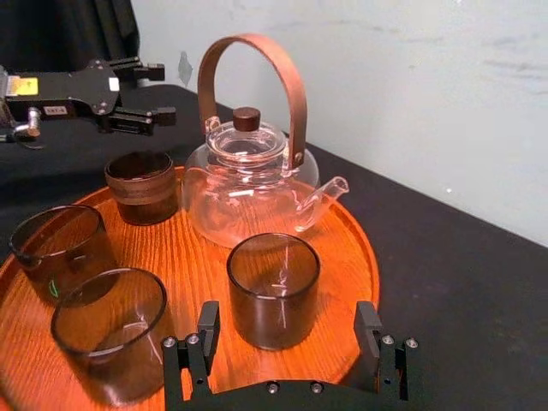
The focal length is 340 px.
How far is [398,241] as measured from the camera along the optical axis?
35.4 cm

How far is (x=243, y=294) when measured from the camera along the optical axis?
0.719ft

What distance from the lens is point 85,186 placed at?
1.454 ft

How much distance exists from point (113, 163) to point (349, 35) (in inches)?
12.98

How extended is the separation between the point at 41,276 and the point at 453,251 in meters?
0.368

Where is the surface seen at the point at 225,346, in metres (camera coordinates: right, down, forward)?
(-0.037, 0.100, 0.248)

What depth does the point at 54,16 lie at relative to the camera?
2.822 ft

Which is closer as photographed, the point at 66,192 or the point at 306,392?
the point at 306,392

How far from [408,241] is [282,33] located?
1.212ft

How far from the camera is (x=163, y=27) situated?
78.5 cm

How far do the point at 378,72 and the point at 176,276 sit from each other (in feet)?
1.118

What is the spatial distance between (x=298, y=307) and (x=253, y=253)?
60mm

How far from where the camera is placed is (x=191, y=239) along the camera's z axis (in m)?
0.349

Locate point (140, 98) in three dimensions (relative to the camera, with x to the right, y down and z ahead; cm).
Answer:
(-30.5, -25.5, 75.8)

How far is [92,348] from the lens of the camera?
0.241 m

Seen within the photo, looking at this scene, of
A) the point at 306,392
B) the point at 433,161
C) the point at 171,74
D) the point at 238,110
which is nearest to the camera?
the point at 306,392

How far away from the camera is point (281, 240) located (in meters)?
0.263

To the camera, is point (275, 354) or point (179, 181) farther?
point (179, 181)

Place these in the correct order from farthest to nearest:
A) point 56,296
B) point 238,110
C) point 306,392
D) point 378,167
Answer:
1. point 378,167
2. point 238,110
3. point 56,296
4. point 306,392

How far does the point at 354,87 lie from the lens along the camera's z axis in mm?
456

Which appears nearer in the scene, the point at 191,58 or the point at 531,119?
the point at 531,119

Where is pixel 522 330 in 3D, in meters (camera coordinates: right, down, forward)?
(0.195, 0.095, 0.264)

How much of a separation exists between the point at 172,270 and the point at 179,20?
0.635m
